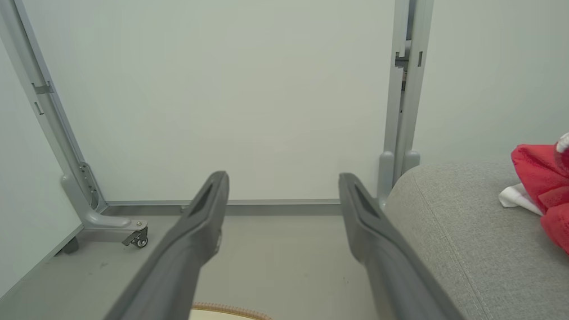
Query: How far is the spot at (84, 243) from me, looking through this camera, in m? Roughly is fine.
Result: 0.85
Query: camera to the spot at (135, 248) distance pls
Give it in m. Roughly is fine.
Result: 0.82
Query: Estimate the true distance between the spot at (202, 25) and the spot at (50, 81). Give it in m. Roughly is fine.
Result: 0.49
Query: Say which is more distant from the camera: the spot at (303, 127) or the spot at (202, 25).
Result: spot at (303, 127)
